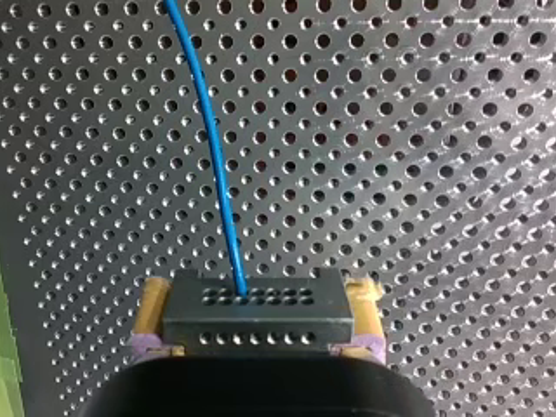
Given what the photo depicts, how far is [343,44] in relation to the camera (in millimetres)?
321

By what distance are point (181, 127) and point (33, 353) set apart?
261 millimetres

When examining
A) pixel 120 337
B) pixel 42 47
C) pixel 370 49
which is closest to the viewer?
pixel 370 49

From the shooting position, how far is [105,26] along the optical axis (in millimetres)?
336

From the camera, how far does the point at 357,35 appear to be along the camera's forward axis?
1.051 feet

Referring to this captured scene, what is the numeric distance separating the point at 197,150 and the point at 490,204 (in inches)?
7.75

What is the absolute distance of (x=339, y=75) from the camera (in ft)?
1.076

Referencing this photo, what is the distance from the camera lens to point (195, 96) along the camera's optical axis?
0.345m

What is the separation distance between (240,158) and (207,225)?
0.058 m

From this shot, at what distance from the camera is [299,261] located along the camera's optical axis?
0.384 m

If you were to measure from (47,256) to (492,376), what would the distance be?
14.02 inches

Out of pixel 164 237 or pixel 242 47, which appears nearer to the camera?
pixel 242 47

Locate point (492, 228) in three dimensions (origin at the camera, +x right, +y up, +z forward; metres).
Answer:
(0.141, -0.013, 0.353)

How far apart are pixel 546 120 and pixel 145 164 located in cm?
25.9

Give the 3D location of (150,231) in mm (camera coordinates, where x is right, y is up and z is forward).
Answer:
(-96, -18, 390)

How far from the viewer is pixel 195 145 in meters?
0.358

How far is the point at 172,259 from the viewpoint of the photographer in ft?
1.302

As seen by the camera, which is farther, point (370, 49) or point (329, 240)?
point (329, 240)

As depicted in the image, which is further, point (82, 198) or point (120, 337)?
point (120, 337)

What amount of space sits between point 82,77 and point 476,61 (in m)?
0.252

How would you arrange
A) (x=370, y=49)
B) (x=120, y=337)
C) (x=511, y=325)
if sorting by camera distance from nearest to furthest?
(x=370, y=49) < (x=511, y=325) < (x=120, y=337)

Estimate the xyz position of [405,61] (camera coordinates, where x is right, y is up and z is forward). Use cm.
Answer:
(7.6, 8.8, 32.1)

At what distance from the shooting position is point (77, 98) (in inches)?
14.05
